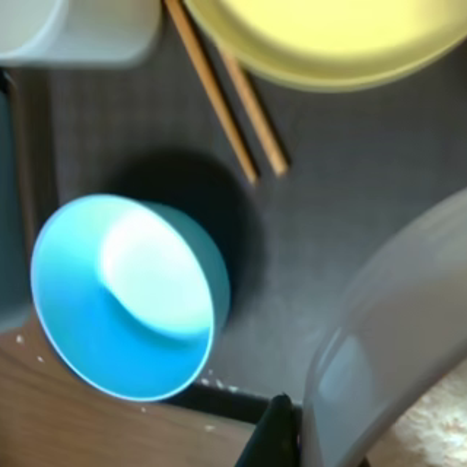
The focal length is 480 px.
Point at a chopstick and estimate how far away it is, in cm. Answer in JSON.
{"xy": [235, 72], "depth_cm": 25.1}
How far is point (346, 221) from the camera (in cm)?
25.7
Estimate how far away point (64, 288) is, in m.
0.290
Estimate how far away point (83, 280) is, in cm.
30.0
